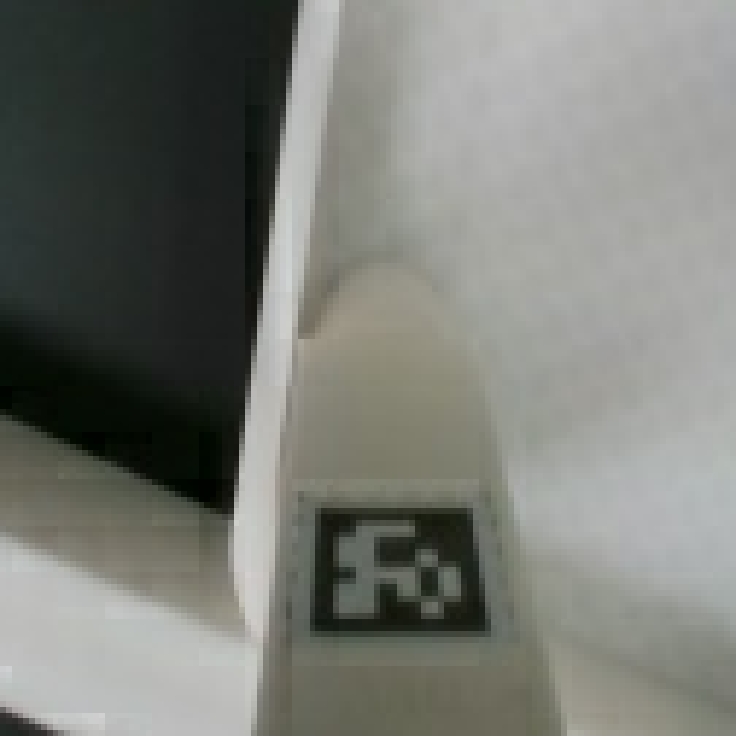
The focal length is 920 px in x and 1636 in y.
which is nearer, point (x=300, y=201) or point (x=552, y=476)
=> point (x=300, y=201)
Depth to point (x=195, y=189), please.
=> 185 mm
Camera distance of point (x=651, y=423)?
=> 190 mm
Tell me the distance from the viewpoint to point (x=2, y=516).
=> 170 mm
